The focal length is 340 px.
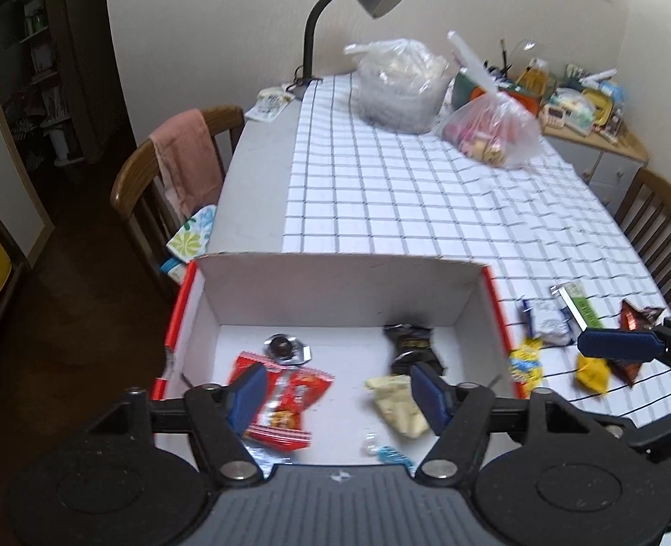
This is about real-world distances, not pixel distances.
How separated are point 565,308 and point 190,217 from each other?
0.799 m

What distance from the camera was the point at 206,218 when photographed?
79.5cm

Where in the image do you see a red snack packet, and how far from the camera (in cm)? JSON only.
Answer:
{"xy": [282, 399], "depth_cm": 27.8}

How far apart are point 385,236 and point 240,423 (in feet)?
1.336

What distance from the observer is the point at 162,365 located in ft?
3.577

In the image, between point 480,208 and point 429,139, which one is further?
point 429,139

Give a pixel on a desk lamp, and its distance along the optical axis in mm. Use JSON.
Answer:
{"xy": [308, 44], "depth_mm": 752}

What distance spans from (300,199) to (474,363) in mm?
355

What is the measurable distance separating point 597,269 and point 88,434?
651 mm

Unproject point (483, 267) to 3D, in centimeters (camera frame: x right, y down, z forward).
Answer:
(14.0, -0.6, 30.3)

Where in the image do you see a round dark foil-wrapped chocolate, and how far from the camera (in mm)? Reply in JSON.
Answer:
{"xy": [283, 346], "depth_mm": 351}

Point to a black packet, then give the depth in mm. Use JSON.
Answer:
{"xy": [412, 348], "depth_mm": 319}

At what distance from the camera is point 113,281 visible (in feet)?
4.382

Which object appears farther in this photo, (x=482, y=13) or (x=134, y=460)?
(x=482, y=13)

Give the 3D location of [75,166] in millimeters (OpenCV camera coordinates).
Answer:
(-2138, -905, 2120)

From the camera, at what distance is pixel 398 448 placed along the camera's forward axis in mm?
289

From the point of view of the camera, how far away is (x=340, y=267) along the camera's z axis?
0.314m

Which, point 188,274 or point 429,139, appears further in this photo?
point 429,139

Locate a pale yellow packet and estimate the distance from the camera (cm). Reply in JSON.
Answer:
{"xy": [396, 403], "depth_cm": 29.3}

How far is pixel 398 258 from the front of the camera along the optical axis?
11.99 inches

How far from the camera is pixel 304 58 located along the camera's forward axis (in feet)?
2.577

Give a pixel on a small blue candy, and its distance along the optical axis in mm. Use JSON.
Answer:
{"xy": [392, 454], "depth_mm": 280}

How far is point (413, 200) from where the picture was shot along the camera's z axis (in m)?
0.545
